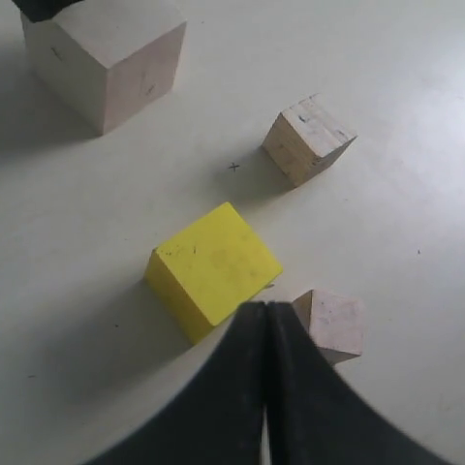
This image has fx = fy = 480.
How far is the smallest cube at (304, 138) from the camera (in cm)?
40.6
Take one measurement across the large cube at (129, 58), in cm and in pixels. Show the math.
Real span ≈ 10.8 cm
Endpoints: (42, 78), (180, 47)
Span in pixels = √((180 − 42)² + (78 − 47)²) = 141 px
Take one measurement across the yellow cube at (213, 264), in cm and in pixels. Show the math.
Real span ≈ 7.8 cm
Endpoints: (164, 304), (254, 233)
Span in pixels = √((254 − 164)² + (304 − 233)²) = 115 px
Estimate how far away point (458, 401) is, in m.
0.375
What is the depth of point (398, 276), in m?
0.408
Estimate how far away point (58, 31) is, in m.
0.313
